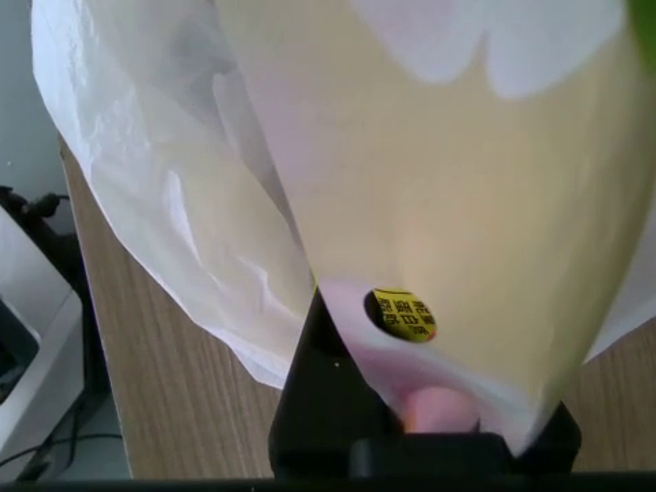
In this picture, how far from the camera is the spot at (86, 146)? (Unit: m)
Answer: 0.162
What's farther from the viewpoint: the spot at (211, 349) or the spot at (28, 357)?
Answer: spot at (28, 357)
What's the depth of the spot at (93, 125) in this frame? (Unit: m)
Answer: 0.160
